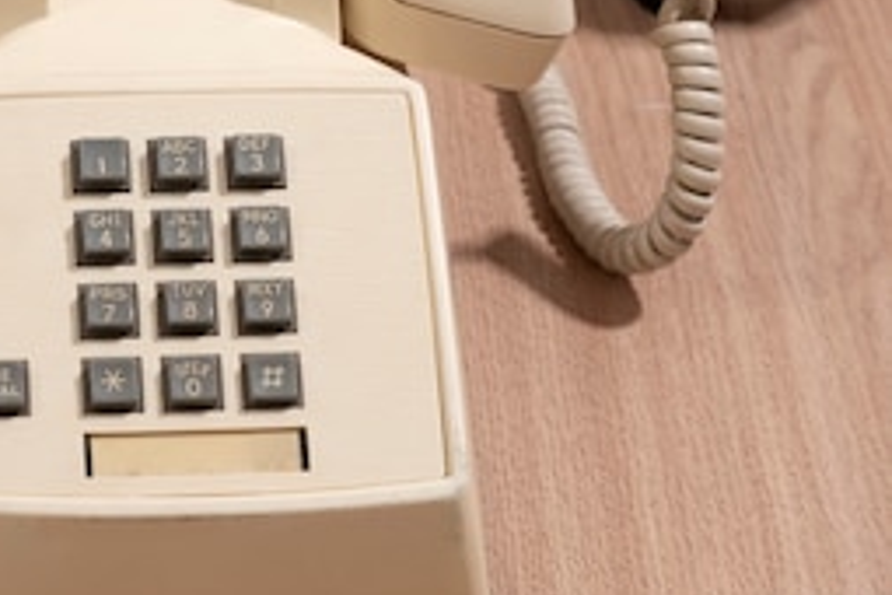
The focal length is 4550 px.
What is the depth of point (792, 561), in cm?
117.2
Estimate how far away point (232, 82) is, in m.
1.148
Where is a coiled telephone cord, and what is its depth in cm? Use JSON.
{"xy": [687, 124], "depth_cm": 124.6}
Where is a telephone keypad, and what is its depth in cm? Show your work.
Location: (187, 292)
Edges: (173, 138), (201, 411)
Span in the image = sqrt((201 - 173)^2 + (411 - 138)^2) = 274 px
Actual span: about 6.7 cm
Distance from the camera = focal length * actual span / span in the image = 4550 * 6.7 / 274 = 111.3 cm
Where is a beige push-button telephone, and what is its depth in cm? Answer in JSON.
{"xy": [155, 211], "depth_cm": 112.6}
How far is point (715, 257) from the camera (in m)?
1.275
